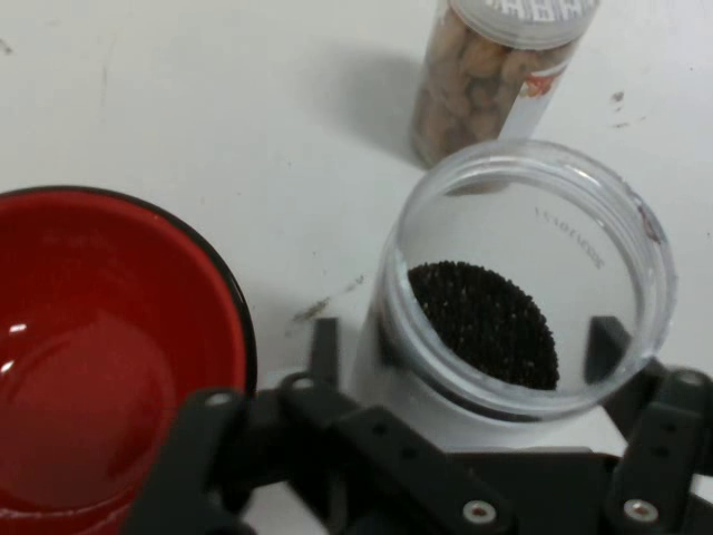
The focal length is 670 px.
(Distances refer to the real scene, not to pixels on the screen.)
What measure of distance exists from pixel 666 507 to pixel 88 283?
0.856 ft

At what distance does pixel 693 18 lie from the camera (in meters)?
0.425

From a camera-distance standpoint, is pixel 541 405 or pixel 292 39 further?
pixel 292 39

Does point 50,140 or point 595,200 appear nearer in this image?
point 595,200

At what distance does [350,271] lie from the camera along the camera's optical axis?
337 millimetres

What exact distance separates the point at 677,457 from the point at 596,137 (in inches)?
11.90

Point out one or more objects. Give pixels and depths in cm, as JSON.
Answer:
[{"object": "bowl", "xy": [101, 356], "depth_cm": 30.1}, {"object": "jar", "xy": [624, 240], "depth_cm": 16.4}]

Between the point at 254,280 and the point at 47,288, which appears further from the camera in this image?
the point at 254,280

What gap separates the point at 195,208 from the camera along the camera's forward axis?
34.5 cm

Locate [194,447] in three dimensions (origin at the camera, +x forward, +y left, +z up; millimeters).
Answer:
(119, 29, -32)

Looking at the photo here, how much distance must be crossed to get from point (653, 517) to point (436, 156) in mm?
274

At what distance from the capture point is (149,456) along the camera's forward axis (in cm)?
28.8

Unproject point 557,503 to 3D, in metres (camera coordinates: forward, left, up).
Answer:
(0.105, -0.031, -0.037)

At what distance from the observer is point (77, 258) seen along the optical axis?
0.954 feet

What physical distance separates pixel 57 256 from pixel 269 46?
176 mm

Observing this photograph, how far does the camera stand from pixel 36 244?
28.3 centimetres

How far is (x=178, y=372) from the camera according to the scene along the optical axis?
0.973ft

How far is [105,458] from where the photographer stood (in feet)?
0.941
